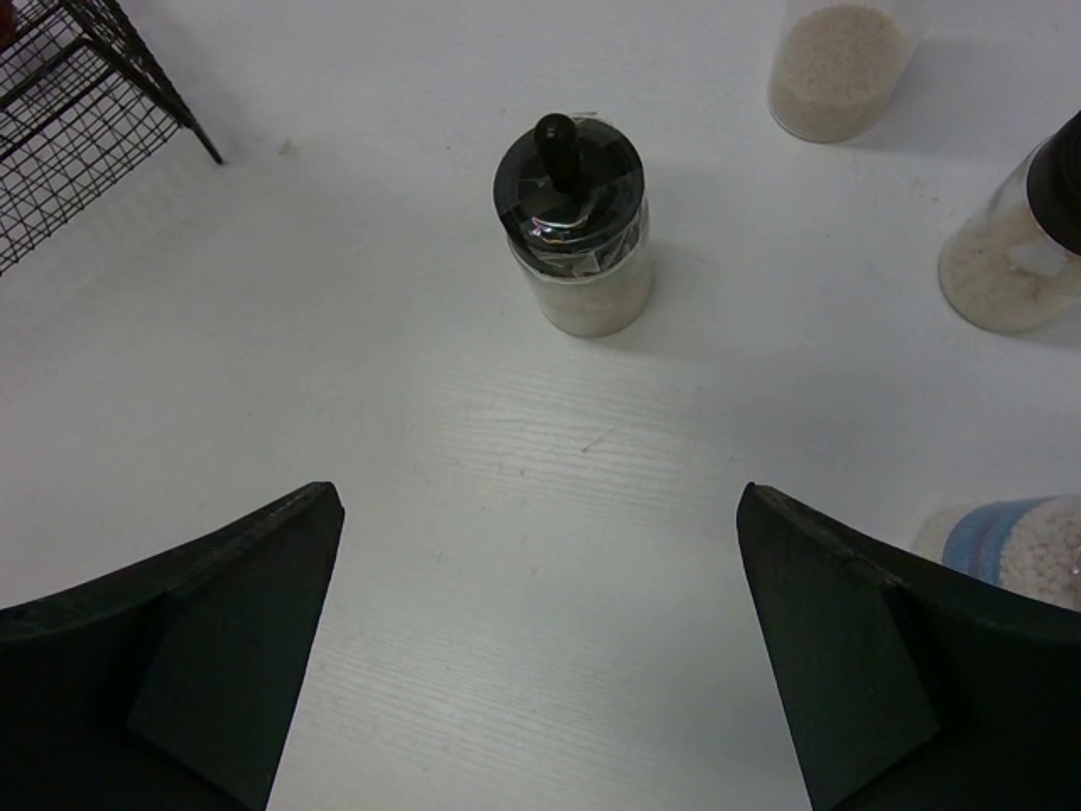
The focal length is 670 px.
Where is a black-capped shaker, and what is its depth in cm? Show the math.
Location: (573, 225)
Opposite edges: (509, 246), (647, 202)
Apparent span = √((647 - 509)² + (246 - 202)²) = 145 px
Real span ≈ 5.8 cm
Depth = focal length × real span / apparent span = 670 × 5.8 / 145 = 26.8 cm
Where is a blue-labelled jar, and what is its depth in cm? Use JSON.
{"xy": [1017, 548], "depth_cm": 22.2}
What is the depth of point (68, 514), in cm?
40.0
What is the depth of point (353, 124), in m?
0.417
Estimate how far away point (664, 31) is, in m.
0.390
